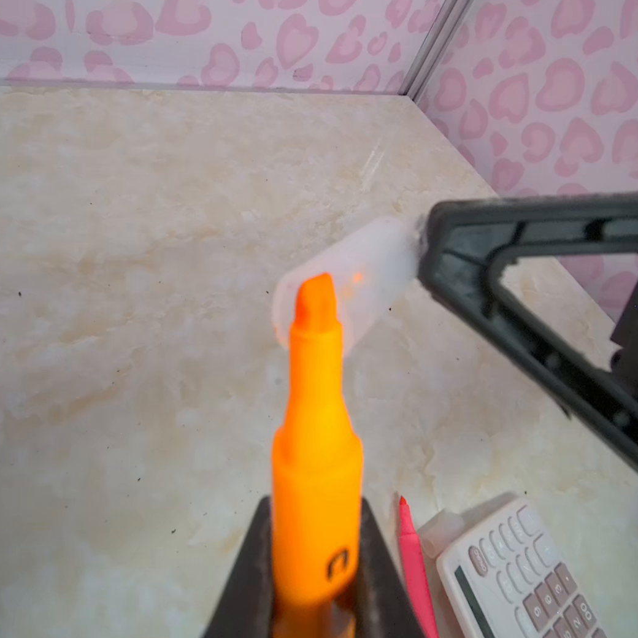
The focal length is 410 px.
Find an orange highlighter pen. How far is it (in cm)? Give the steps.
Location: (316, 443)
Edges: (272, 463), (362, 463)
Apparent size = 362 - 272 = 90 px
Physical size: about 1.4 cm
Distance = focal length * physical size / apparent size = 410 * 1.4 / 90 = 6.4 cm
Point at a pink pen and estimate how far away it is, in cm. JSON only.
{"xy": [410, 542], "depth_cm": 30.2}
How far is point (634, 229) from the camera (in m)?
0.07
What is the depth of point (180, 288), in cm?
36.9
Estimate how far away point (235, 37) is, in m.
0.57
